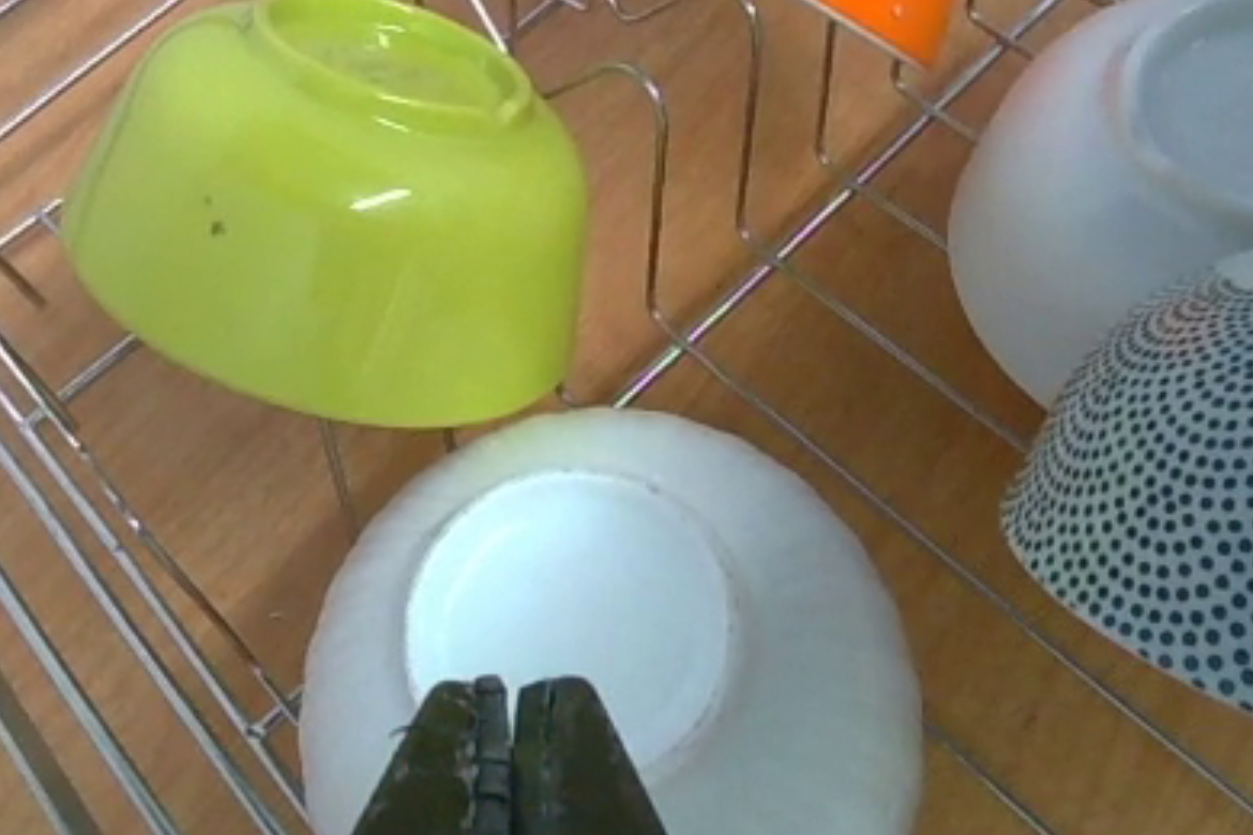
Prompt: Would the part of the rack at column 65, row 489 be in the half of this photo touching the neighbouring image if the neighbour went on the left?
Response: yes

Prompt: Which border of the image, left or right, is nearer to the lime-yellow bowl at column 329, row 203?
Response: left

